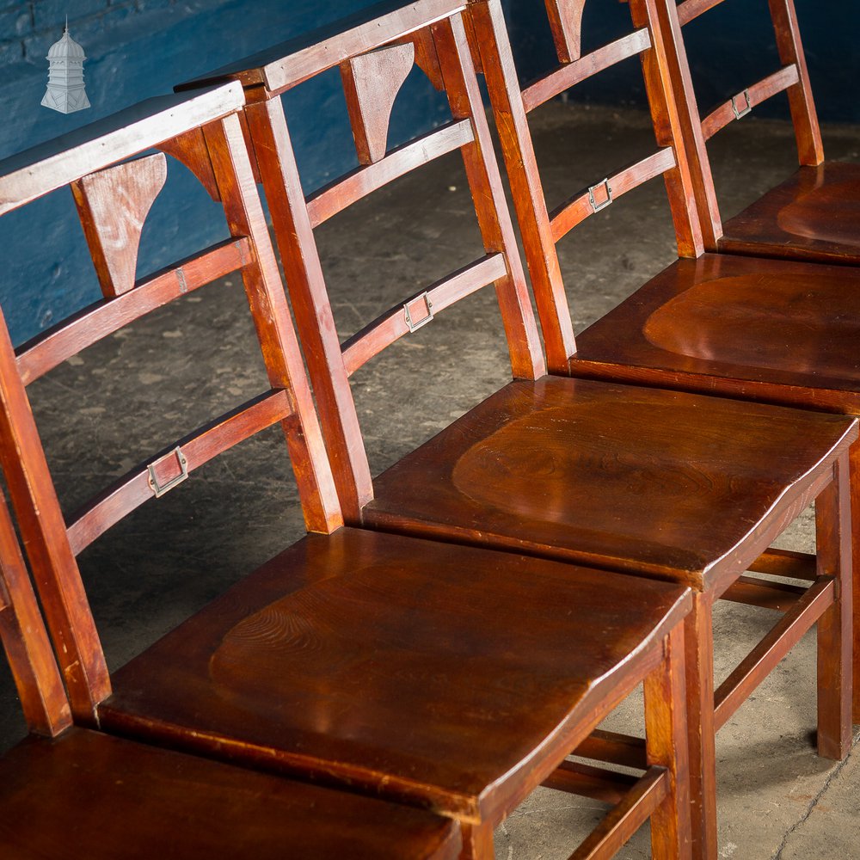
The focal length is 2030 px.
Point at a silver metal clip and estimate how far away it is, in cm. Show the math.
Position in the image: (172, 481)
Edge pixels: (152, 491), (184, 454)
Apparent size = sqrt((184 - 152)**2 + (491 - 454)**2) = 49 px
Actual size ~ 4.8 cm
Distance = focal length * actual size / apparent size = 2030 * 4.8 / 49 = 198.9 cm
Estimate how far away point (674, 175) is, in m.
2.72
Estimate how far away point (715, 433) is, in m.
2.24
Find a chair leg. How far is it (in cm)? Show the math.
Position in the image: (833, 617)
Edge pixels: (836, 758), (841, 459)
Apparent size = sqrt((841 - 836)**2 + (758 - 459)**2) = 299 px
Actual size ~ 34.8 cm
Distance = focal length * actual size / apparent size = 2030 * 34.8 / 299 = 236.3 cm
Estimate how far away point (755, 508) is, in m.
2.07
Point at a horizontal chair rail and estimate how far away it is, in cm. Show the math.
Position in the image: (127, 307)
Edge pixels: (19, 365), (248, 243)
Apparent size = sqrt((248 - 19)**2 + (365 - 243)**2) = 259 px
Actual size ~ 24.8 cm
Distance = focal length * actual size / apparent size = 2030 * 24.8 / 259 = 194.4 cm
